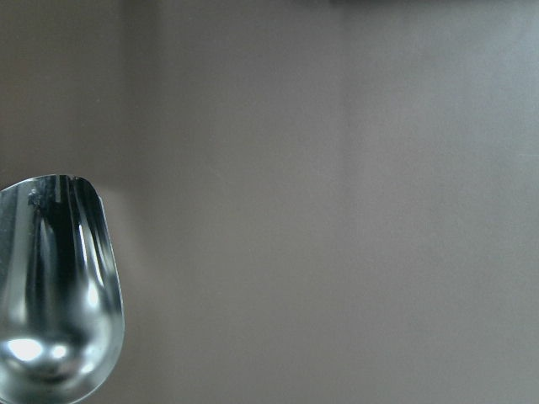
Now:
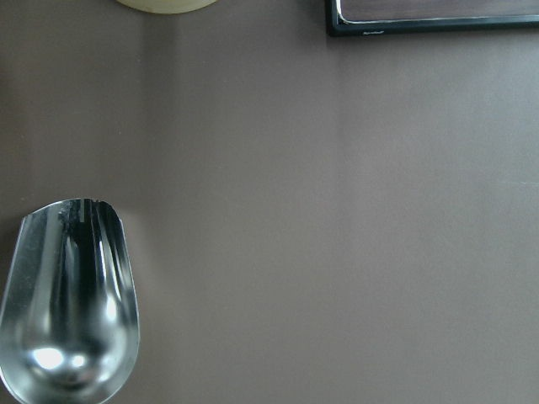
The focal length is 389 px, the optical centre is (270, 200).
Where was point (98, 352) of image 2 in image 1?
[80, 341]
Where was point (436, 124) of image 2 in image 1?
[451, 91]
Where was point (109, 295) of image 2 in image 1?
[91, 281]
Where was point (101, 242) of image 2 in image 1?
[80, 223]
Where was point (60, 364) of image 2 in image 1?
[38, 355]
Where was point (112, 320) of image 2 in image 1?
[94, 307]
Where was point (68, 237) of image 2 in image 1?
[43, 219]
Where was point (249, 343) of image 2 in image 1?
[245, 330]
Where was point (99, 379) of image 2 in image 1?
[83, 370]
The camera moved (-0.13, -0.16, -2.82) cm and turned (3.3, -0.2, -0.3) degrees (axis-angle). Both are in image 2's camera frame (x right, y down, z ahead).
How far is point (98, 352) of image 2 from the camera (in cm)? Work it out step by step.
In image 1: (80, 341)
Lens distortion: small
Without the rotation = (80, 341) rotated by (-3.3, 0.2, 0.3) degrees = (77, 366)
Shift in x = 77 - 98 = -21 px
Pixels from centre = 77 - 270 = -193 px
Depth = (focal length · move right - pixels from centre · move ahead) / shift = (389 · (-0.13) - (-193) · (-2.82)) / (-21) = (-50.57 - 544.26) / (-21) = -594.83 / (-21) = 28.3 cm
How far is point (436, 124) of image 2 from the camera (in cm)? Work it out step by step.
In image 1: (451, 91)
Lens distortion: small
Without the rotation = (451, 91) rotated by (-3.3, 0.2, 0.3) degrees = (451, 116)
Shift in x = 451 - 436 = 15 px
Pixels from centre = 451 - 270 = 181 px
Depth = (focal length · move right - pixels from centre · move ahead) / shift = (389 · (-0.13) - 181 · (-2.82)) / 15 = (-50.57 - (-510.42)) / 15 = 459.85 / 15 = 30.7 cm
